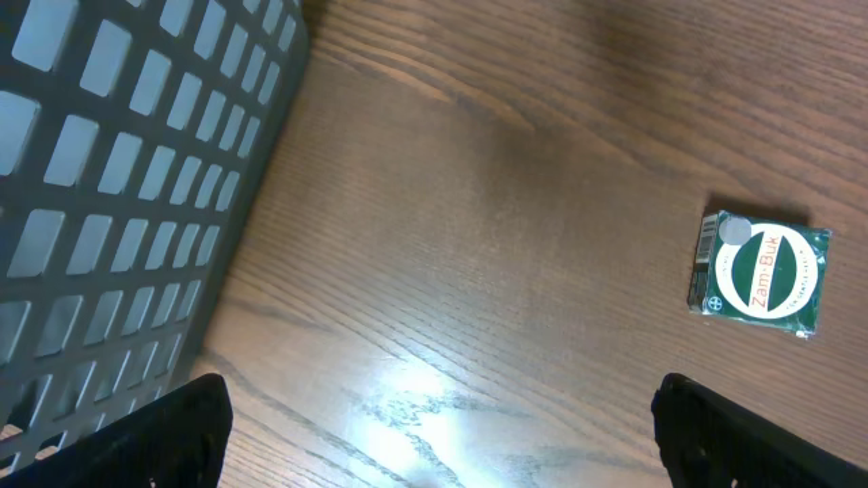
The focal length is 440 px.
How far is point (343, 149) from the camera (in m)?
0.32
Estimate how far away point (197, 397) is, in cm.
8.3
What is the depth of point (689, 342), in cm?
28.3
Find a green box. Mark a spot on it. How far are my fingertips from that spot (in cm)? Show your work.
Where the fingertips would meet: pixel (432, 401), depth ≈ 9.5 cm
Green box: pixel (761, 256), depth ≈ 25.7 cm
Ahead = object depth − fingertip depth = 25.7 − 9.5 = 16.2 cm
Right of the fingertips ≈ 19.2 cm
Down from the fingertips ≈ -2.7 cm
Straight-line distance = √(ahead² + right² + down²) = √(16.2² + 19.2² + (-2.7)²) = 25.3 cm
